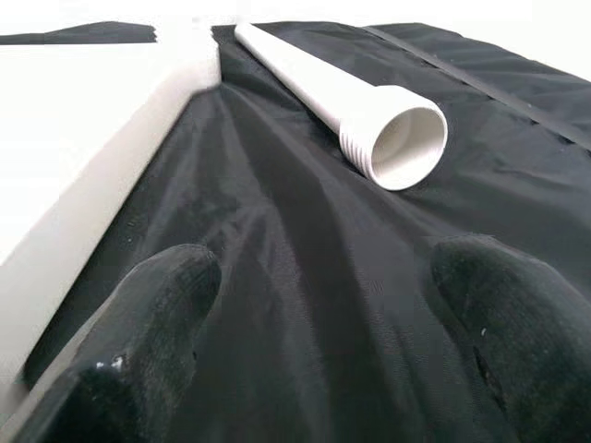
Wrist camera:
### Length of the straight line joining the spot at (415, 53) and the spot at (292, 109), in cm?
Approx. 20.1 centimetres.

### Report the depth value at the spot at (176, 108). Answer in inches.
Approx. 10.7 inches.

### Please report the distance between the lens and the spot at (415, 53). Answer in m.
Approx. 0.408 metres.

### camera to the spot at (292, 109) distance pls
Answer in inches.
Approx. 11.3 inches.

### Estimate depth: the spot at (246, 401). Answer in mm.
Approx. 105 millimetres.

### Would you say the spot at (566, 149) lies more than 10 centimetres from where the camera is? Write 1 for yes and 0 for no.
1

